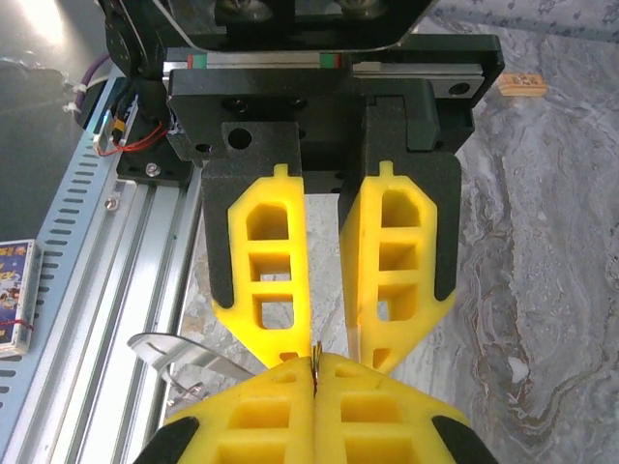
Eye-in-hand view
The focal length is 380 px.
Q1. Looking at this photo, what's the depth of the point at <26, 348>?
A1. 28.0 centimetres.

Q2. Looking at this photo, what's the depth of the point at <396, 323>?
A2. 10.3 centimetres.

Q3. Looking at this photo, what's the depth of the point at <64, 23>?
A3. 46.6 centimetres.

